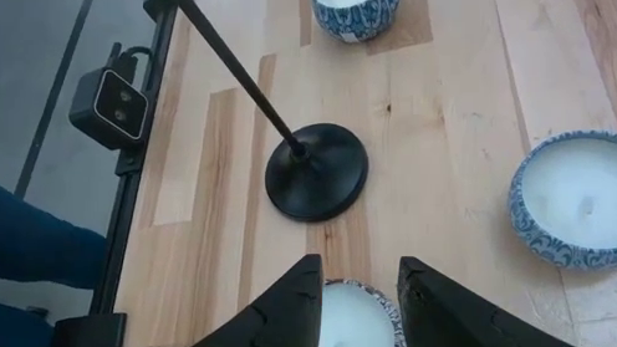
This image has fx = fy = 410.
**Question:** Which one is the hand closer to, the candle near (352, 338) or the holder near (316, 171)? Answer in JSON.
**Answer:** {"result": "candle"}

